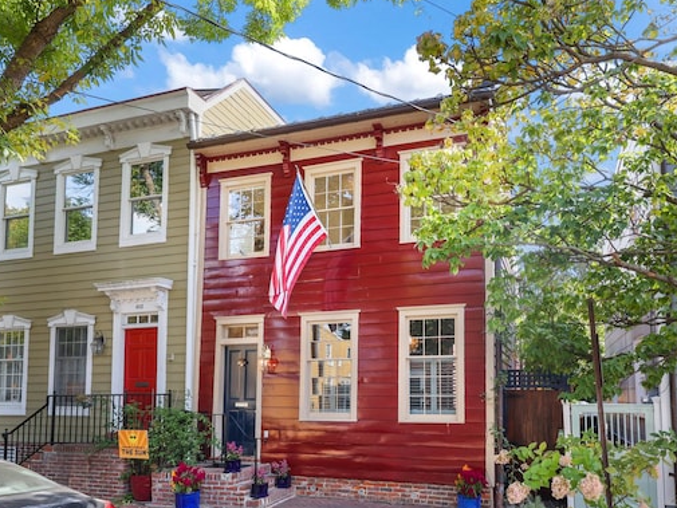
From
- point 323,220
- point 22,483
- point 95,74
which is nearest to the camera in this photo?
point 22,483

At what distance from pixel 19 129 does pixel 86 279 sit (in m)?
5.25

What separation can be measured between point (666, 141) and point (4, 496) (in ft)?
20.5

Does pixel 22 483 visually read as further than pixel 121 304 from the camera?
No

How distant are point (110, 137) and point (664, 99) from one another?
11.1 meters

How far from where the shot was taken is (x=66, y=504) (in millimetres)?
5426

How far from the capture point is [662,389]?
9679 millimetres

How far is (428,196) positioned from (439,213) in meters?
0.23

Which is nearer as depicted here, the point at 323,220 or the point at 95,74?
the point at 95,74

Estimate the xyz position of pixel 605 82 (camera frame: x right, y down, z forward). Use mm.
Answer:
(2718, -1748, 7099)

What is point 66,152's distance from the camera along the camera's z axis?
1504cm

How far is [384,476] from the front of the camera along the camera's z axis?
1127cm

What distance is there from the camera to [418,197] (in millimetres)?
6871

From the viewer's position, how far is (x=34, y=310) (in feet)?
48.9

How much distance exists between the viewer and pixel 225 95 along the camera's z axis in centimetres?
1487

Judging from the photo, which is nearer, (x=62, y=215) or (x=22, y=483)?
(x=22, y=483)

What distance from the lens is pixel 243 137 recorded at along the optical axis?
13.0 m

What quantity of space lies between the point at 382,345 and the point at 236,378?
3.12m

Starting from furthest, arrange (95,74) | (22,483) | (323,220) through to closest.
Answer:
(323,220) → (95,74) → (22,483)

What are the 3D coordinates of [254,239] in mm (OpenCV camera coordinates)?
(-1634, -284, 13276)

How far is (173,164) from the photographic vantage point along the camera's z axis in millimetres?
13857

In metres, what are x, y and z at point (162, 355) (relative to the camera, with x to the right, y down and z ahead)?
(-3.39, 1.97, 13.20)

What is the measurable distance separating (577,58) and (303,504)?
25.9 ft
